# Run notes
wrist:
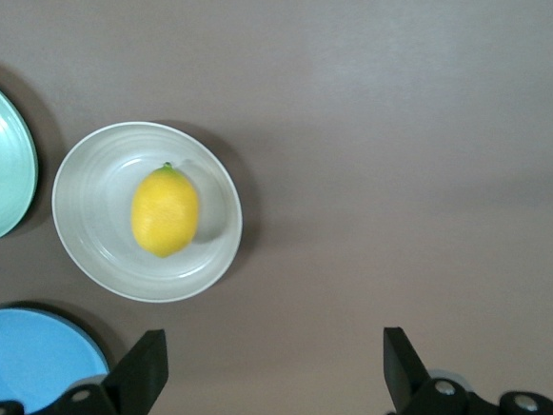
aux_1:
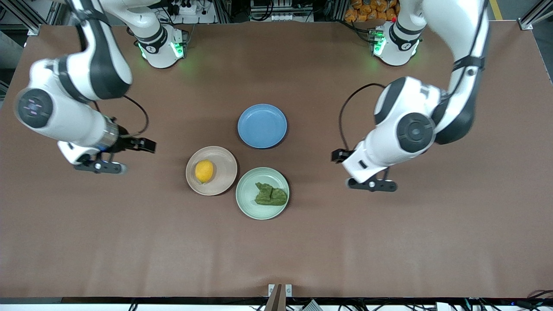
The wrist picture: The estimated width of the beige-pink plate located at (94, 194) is 20 cm.
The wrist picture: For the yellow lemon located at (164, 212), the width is 6 cm.
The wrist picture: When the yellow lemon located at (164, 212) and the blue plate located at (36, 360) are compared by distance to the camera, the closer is the yellow lemon.
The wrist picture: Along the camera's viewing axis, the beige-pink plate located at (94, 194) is 40 cm out.
